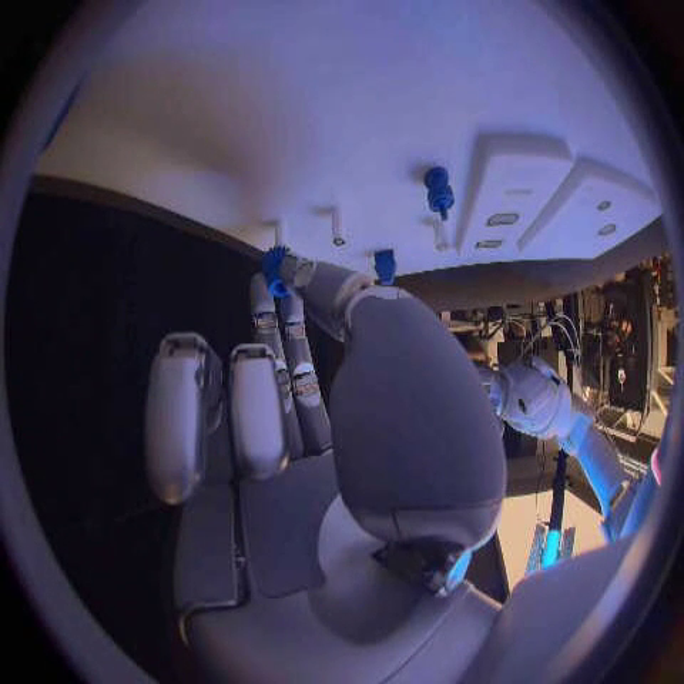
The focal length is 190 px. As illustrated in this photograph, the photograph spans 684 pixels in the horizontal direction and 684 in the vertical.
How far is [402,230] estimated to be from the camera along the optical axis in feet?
0.445

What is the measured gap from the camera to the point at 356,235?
0.144m

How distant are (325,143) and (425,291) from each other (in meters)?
0.294

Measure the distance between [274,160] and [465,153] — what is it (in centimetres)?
9.0

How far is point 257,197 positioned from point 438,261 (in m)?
0.186

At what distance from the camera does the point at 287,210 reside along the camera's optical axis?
0.107m

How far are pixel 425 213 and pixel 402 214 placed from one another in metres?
0.016

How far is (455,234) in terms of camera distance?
133mm

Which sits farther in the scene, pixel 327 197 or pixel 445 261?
pixel 445 261

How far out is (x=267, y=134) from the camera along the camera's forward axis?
58 millimetres

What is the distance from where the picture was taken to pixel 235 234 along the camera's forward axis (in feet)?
0.396

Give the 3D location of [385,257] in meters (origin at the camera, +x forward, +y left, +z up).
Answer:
(0.168, -0.045, 0.063)

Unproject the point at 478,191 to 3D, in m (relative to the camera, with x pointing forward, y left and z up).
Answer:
(0.077, -0.078, 0.067)

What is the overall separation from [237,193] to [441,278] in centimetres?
26.1

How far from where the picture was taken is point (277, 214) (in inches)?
4.32

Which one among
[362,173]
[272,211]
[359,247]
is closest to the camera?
[362,173]

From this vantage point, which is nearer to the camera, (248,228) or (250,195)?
(250,195)

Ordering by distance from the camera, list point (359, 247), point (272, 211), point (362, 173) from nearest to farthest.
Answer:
point (362, 173) < point (272, 211) < point (359, 247)

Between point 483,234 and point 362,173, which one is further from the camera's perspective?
point 483,234

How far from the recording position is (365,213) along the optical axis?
116 mm

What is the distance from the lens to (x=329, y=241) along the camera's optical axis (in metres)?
0.150

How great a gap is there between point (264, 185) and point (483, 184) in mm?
117

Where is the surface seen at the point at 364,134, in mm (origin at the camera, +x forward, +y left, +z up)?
(62, -11, 69)
